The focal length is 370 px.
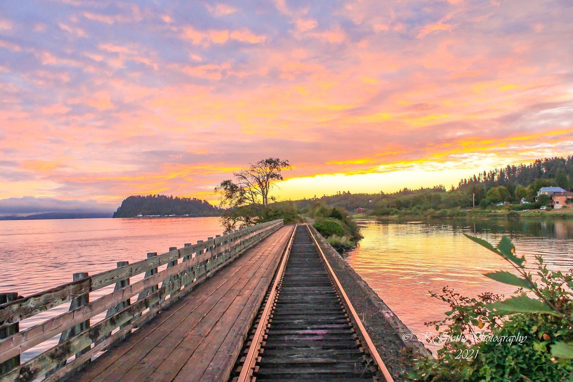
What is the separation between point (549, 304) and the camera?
32.6 inches

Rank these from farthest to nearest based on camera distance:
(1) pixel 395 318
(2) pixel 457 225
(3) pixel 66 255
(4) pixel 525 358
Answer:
(2) pixel 457 225, (3) pixel 66 255, (1) pixel 395 318, (4) pixel 525 358

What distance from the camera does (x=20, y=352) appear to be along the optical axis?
160 inches

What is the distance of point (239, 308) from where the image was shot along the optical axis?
7898 mm

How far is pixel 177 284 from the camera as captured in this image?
8680 millimetres

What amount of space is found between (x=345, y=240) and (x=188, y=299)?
1187 inches

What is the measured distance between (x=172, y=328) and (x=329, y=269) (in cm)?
776

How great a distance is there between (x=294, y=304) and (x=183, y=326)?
3.17 metres

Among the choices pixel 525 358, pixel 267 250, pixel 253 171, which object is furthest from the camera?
pixel 253 171

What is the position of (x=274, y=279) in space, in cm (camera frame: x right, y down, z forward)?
(-38, 284, 1185)

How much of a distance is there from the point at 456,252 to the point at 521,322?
28345mm

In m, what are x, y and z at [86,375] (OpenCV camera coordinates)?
(-2.62, 2.40, 4.84)

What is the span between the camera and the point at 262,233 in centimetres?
2703

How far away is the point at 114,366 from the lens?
5.09m

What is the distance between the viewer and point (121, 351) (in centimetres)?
557

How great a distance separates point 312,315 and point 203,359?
129 inches

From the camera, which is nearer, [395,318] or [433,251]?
[395,318]

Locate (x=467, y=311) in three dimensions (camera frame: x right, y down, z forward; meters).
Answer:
(2.45, 1.64, 5.02)

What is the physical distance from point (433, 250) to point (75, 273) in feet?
101

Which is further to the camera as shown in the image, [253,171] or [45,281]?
[253,171]

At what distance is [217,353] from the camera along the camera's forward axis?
5.50m

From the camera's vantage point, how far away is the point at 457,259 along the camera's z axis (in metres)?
26.3

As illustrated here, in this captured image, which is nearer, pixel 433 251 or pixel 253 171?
pixel 433 251
